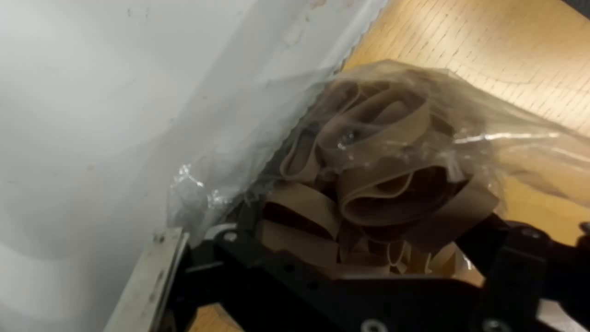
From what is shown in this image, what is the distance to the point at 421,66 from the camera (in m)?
0.293

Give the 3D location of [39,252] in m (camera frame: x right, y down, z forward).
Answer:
(-0.124, 0.041, 0.164)

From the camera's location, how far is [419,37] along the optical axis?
0.288 metres

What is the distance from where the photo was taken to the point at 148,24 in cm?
14.9

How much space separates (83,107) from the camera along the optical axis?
0.506 ft

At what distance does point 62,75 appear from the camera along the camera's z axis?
0.496ft

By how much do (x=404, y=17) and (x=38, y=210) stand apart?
0.948ft

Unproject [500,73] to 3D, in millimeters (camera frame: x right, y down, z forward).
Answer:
(178, -81, 293)

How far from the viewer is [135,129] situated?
0.521ft

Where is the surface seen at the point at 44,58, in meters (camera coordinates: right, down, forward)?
(-0.111, -0.048, 0.150)

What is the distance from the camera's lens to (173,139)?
0.161 metres

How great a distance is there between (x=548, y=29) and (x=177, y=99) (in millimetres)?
309

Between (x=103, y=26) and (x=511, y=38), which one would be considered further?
(x=511, y=38)

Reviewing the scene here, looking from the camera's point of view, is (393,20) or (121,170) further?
(393,20)

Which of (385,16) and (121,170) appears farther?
(385,16)

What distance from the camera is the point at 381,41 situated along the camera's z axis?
0.289 m

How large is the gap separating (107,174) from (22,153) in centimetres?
3.7

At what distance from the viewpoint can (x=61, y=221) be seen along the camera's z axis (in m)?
0.163

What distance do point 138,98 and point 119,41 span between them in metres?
0.026

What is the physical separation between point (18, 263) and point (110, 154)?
0.068m

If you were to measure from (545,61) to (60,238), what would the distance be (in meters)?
0.374
